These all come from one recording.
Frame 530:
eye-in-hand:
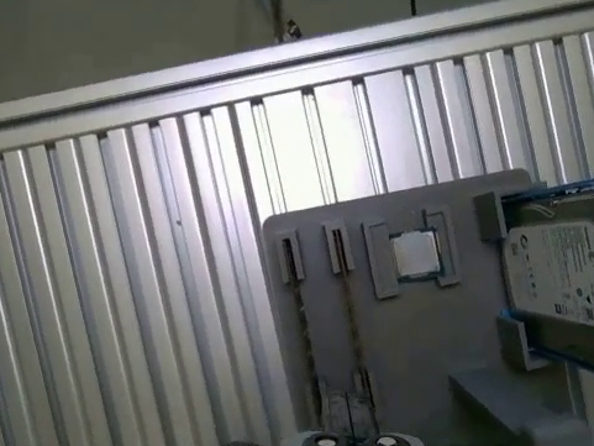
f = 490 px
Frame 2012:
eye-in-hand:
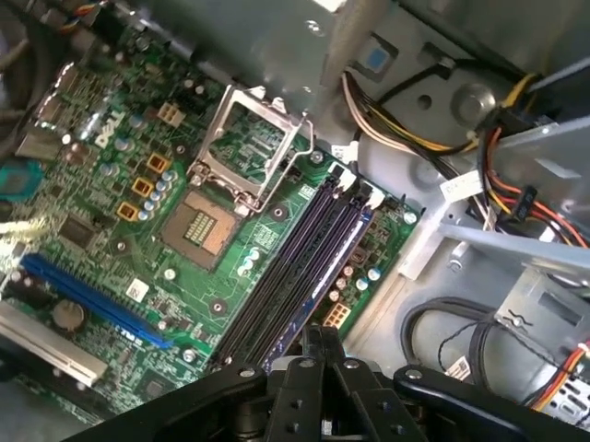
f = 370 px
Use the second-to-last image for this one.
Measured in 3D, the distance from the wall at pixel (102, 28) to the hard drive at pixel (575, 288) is 110.7 centimetres.
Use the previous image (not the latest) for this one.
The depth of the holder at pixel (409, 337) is 35.9 centimetres.
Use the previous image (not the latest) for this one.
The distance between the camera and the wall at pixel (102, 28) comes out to 109.2 centimetres.
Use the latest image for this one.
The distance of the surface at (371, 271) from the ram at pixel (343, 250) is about 2.4 centimetres.
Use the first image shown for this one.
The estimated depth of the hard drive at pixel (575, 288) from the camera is 26.9 centimetres.
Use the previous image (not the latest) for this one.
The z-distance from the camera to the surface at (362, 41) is 37.5 centimetres.
